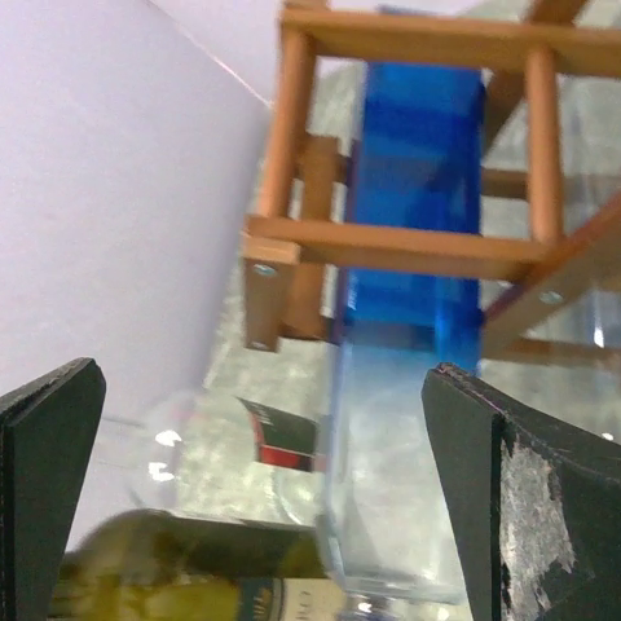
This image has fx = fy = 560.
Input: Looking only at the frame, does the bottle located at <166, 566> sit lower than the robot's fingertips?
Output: Yes.
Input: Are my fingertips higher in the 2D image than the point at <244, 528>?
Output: Yes.
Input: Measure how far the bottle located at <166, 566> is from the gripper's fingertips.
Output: 159 millimetres.
